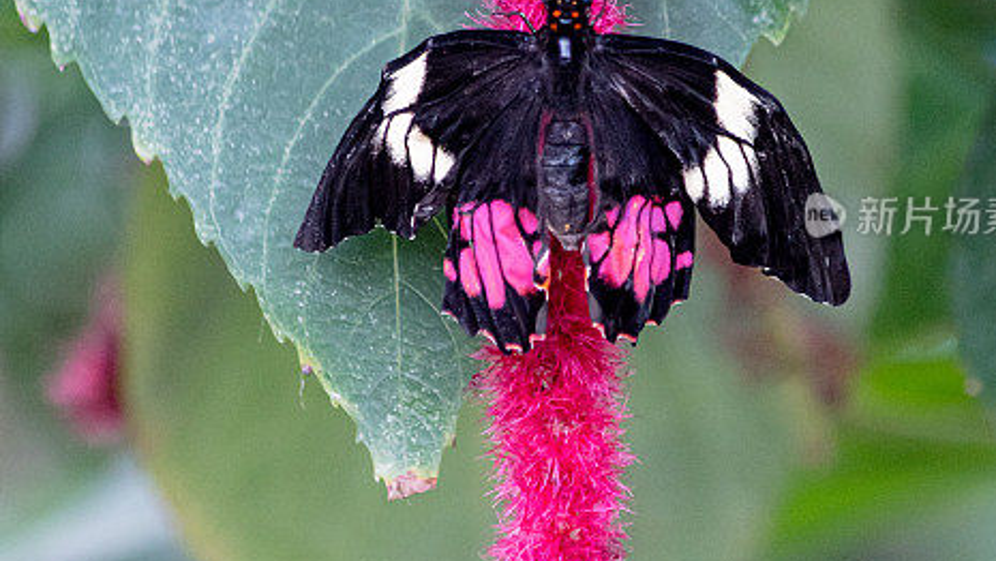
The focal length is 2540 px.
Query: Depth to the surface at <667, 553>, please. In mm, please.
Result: Around 484 mm.
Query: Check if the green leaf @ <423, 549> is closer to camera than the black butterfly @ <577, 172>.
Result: No
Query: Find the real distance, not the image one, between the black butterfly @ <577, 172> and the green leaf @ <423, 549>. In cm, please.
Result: Estimated: 16.2 cm.
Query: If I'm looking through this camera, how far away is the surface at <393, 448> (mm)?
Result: Around 331 mm.
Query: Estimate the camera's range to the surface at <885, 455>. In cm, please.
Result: Roughly 56.3 cm from the viewpoint.
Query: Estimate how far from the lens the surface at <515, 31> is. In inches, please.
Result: Somewhere near 13.4 in.
